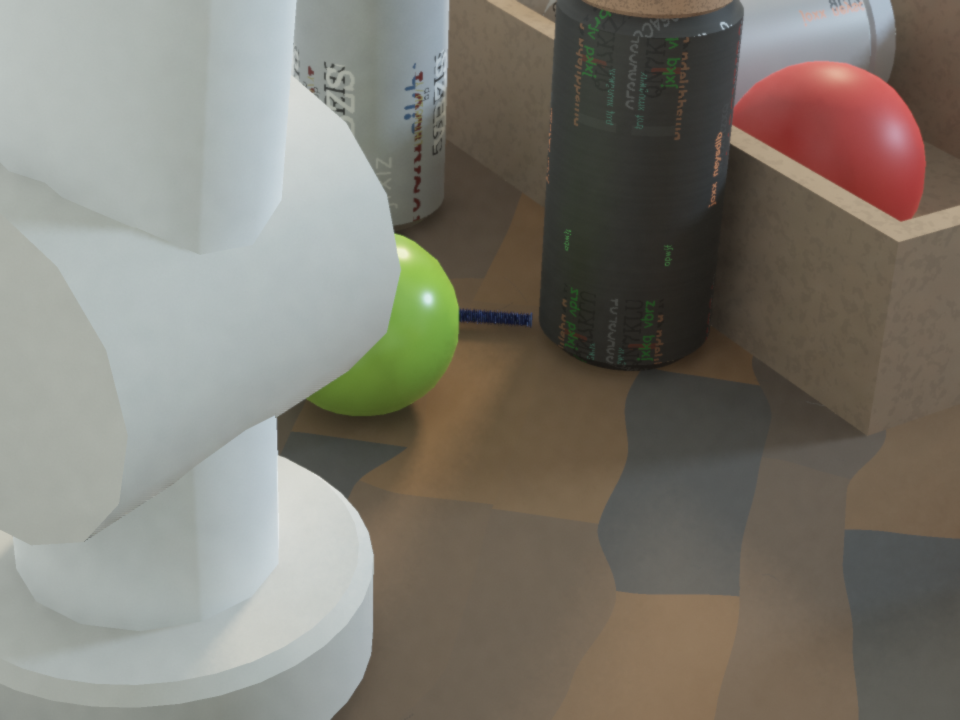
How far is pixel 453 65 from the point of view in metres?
0.84

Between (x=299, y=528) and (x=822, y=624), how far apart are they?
15.8cm

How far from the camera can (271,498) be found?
0.52m

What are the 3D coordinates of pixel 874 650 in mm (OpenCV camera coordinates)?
(115, 85, 561)

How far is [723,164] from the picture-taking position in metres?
0.67

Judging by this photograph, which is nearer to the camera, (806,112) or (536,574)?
(536,574)

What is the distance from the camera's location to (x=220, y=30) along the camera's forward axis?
16.56 inches

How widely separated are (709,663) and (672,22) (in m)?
0.21

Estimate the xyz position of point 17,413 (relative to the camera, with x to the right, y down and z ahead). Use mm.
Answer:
(-110, 13, 454)

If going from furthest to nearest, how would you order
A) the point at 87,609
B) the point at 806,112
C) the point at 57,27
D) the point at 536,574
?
the point at 806,112 > the point at 536,574 > the point at 87,609 > the point at 57,27

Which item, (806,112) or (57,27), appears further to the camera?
(806,112)

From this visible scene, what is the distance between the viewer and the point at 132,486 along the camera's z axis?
44.6 centimetres

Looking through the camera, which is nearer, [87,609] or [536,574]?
[87,609]

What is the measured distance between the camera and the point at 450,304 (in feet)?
2.12

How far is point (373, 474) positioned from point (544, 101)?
0.727 ft

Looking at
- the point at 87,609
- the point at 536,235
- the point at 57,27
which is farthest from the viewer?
the point at 536,235

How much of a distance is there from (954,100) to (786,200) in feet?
0.72

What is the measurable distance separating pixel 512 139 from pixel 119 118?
0.41 meters

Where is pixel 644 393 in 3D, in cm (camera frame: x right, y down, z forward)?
(5.8, 1.2, 68.2)

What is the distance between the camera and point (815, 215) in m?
0.66

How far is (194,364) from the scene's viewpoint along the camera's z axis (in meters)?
0.45

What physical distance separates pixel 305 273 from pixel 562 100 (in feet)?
0.67

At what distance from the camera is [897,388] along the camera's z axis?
0.66m
